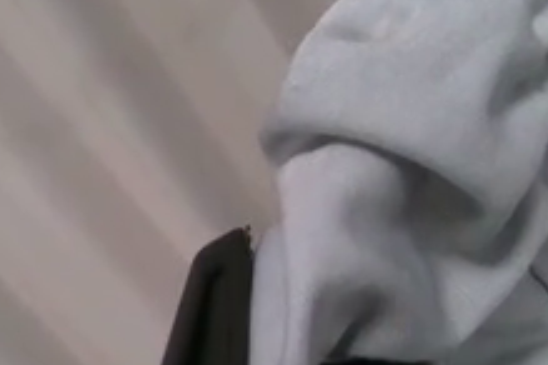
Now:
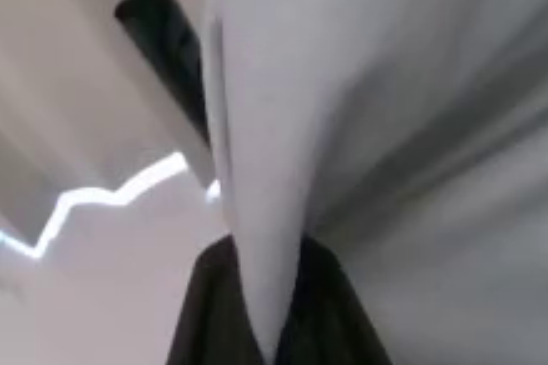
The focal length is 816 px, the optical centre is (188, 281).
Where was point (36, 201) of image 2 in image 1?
out of view
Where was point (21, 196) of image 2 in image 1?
out of view
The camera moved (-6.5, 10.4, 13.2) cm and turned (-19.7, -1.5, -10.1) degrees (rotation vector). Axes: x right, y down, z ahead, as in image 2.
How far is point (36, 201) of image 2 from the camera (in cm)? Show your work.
Match in image 1: out of view, so can't triangulate
Depth ≈ 154.3 cm
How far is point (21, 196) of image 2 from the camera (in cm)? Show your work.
Match in image 1: out of view, so can't triangulate
Depth ≈ 152.1 cm
